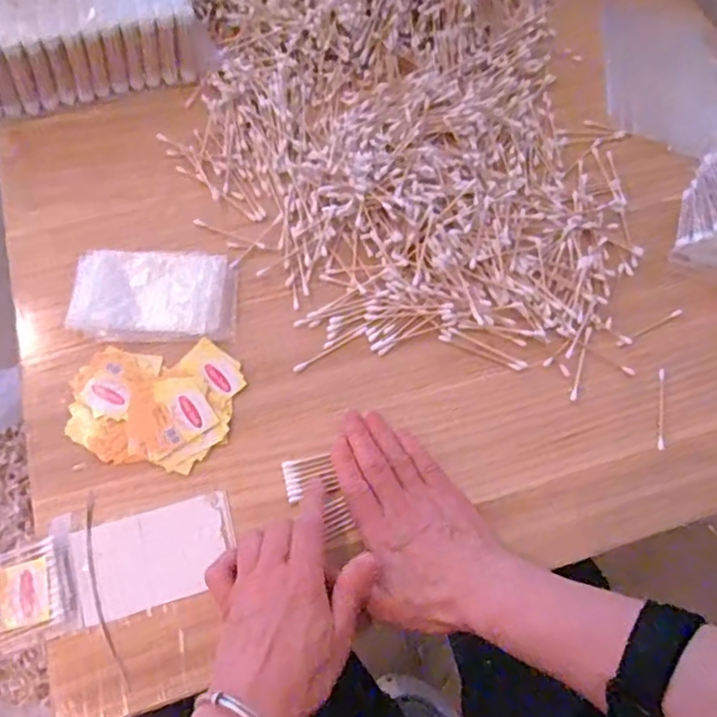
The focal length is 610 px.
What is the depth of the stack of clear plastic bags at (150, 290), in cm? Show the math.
Endpoints: (71, 294), (236, 298)
Real size ≈ 13.2 cm
Size in pixels = √((236 - 71)² + (298 - 294)²) = 165 px
Distance from the camera = focal length · real size / size in pixels = 610 · 13.2 / 165 = 48.8 cm
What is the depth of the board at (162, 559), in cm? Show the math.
Endpoints: (75, 580), (234, 534)
Real size ≈ 11.3 cm
Size in pixels = √((234 - 75)² + (580 - 534)²) = 166 px
Distance from the camera = focal length · real size / size in pixels = 610 · 11.3 / 166 = 41.5 cm
